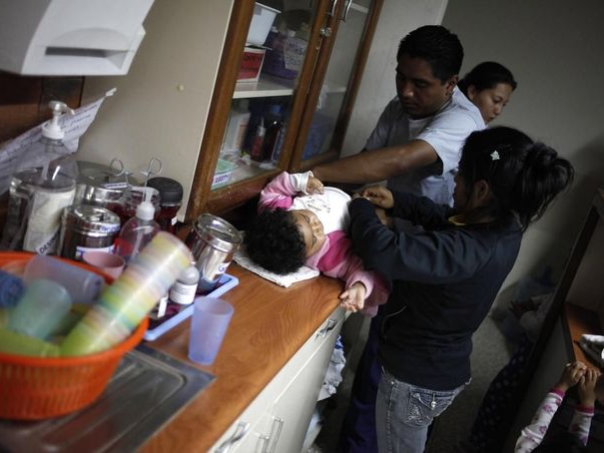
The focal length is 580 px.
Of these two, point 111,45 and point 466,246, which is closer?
point 111,45

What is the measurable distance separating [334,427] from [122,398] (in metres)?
1.68

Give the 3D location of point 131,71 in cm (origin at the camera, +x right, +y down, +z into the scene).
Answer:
(-41, -37, 139)

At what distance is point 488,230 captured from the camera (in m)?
1.47

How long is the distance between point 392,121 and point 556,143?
6.62 ft

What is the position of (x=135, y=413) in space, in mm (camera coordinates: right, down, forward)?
(-260, 292, 898)

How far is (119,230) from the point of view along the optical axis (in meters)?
1.17

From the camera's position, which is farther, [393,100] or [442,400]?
[393,100]

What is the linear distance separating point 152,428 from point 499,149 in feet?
3.42

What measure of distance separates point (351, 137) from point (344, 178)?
2.58 ft

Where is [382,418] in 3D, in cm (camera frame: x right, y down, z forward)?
(24, 57, 171)

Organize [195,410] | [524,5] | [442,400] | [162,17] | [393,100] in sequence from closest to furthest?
1. [195,410]
2. [162,17]
3. [442,400]
4. [393,100]
5. [524,5]

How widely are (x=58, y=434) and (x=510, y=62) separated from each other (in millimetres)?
3621

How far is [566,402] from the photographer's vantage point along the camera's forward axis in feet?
6.26

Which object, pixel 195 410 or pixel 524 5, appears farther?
pixel 524 5

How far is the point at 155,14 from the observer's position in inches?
52.7

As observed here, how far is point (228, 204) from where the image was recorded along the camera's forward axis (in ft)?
5.31

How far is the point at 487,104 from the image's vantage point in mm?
2601

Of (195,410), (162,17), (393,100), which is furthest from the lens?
(393,100)

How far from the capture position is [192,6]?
4.31 feet

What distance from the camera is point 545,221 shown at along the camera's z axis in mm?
3842

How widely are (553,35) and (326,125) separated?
202cm

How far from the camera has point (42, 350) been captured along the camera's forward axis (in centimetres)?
77
